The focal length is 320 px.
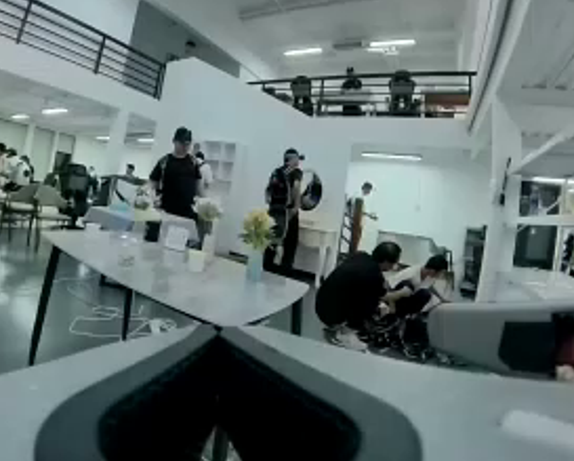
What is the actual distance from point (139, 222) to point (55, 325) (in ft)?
3.21

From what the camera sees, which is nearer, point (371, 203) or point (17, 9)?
point (17, 9)

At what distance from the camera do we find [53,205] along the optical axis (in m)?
3.44

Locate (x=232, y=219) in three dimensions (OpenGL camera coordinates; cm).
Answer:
(-85.4, 15.7, -498.1)

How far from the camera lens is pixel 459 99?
5.12 m

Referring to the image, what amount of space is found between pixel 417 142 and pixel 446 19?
2886mm

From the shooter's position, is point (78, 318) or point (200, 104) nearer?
point (78, 318)

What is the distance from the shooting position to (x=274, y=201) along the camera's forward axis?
4069mm

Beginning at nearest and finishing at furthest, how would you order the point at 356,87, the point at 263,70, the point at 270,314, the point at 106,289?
the point at 270,314 → the point at 106,289 → the point at 356,87 → the point at 263,70

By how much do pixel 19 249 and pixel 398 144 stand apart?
597.2 centimetres

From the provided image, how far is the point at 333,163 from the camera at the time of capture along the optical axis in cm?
461.5

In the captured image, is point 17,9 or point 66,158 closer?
point 17,9

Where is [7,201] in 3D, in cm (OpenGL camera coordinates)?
(-351.6, 23.9, -308.1)

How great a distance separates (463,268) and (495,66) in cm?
382.3

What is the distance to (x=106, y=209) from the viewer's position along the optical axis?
8.108 feet

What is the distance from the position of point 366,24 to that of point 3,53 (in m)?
7.27

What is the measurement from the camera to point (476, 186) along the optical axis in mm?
5509

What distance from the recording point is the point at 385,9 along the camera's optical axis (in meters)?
5.76

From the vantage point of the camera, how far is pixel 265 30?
706.6 centimetres

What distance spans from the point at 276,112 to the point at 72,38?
370.9cm

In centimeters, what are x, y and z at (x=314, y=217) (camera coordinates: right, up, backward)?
(39.2, 17.7, -460.8)

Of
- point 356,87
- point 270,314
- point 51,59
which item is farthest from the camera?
point 356,87

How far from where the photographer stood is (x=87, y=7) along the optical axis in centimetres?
390.0
